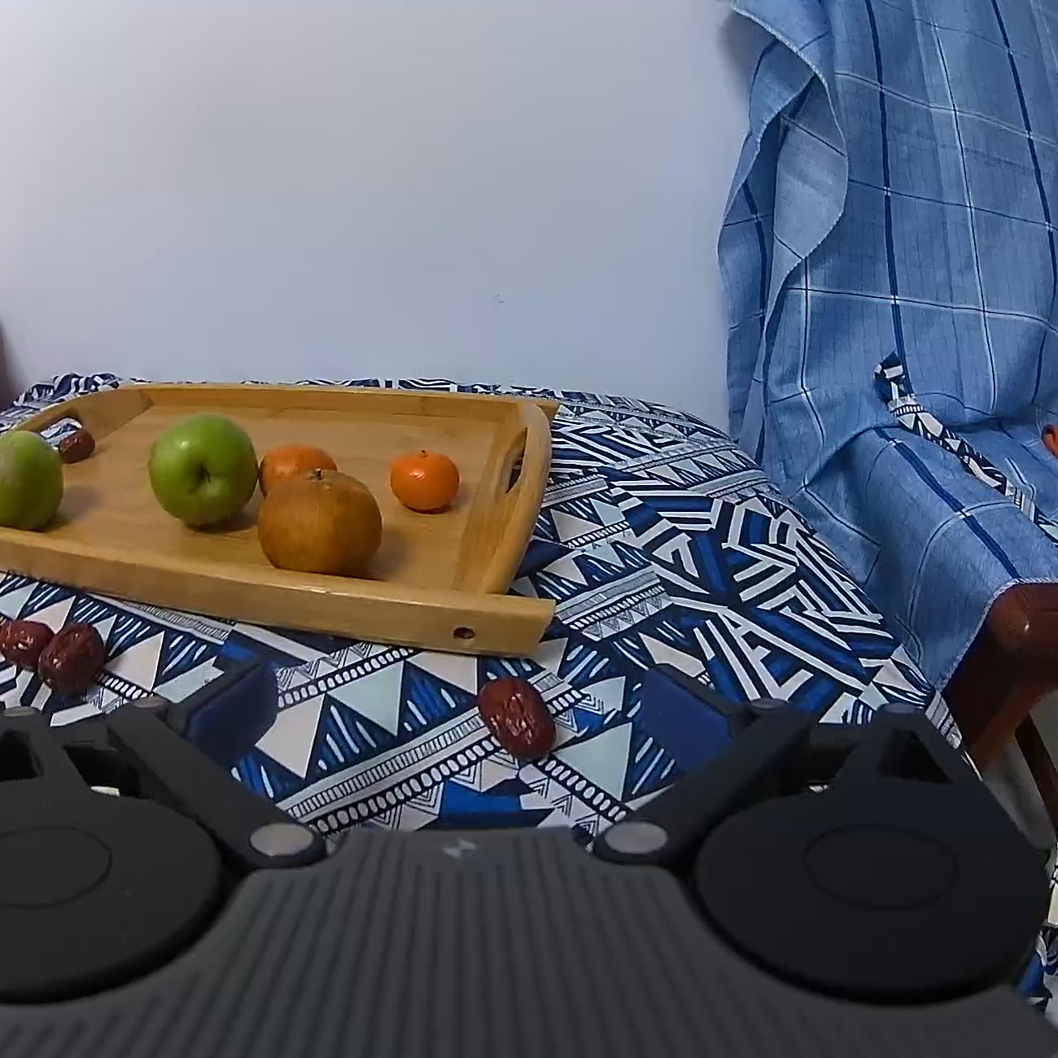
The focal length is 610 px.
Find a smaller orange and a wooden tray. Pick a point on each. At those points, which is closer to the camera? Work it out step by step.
Smaller orange: pixel (426, 479), depth ≈ 30.5 cm
Wooden tray: pixel (100, 548), depth ≈ 23.7 cm
Comparison: 23.7 < 30.5
Closer to the camera: wooden tray
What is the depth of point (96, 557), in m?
0.23
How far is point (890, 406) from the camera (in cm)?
41.2
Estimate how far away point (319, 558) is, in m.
0.23
